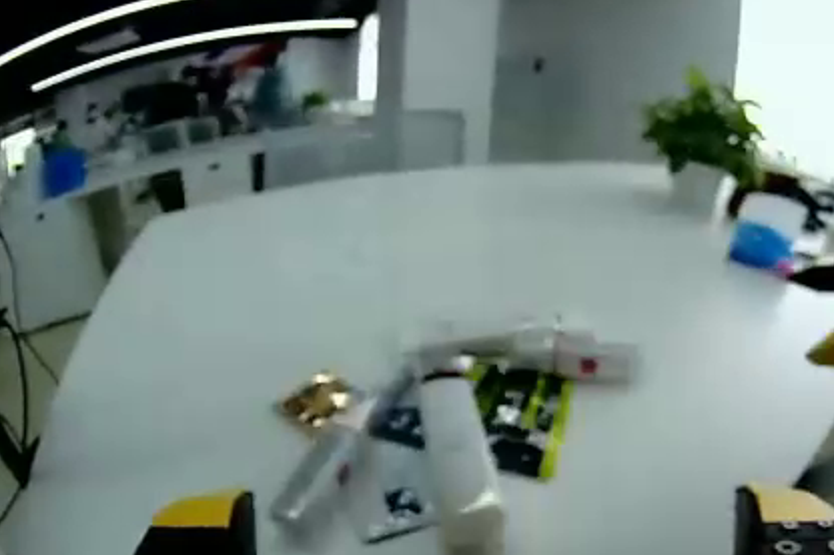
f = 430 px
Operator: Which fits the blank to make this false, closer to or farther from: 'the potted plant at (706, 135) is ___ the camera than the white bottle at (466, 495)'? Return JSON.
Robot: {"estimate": "closer to"}
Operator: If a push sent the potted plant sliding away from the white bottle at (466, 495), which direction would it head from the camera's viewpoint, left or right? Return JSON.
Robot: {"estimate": "right"}
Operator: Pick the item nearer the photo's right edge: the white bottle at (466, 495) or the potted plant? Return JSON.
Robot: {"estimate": "the potted plant"}
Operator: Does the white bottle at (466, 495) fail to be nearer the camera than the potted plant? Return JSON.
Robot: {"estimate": "no"}
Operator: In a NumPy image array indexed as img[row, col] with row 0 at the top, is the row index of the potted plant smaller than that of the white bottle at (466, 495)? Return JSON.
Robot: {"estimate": "yes"}
